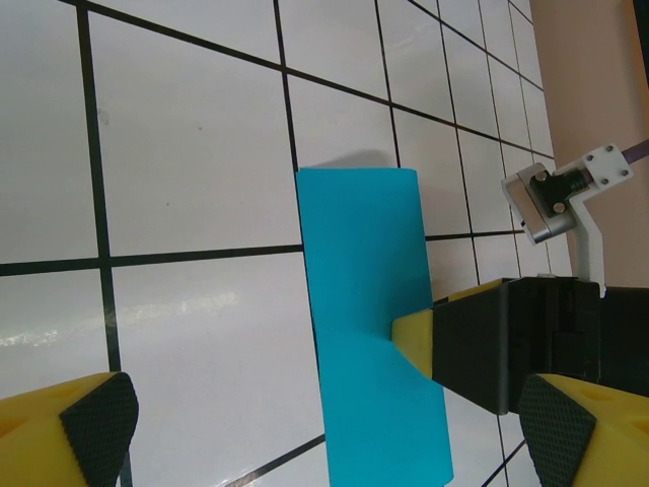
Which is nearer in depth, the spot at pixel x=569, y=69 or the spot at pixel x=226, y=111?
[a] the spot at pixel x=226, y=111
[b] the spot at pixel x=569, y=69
a
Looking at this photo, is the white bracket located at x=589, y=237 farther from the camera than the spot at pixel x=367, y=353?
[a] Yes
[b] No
b
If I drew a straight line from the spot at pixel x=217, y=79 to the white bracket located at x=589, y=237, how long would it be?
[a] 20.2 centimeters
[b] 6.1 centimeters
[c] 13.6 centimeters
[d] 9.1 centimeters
a
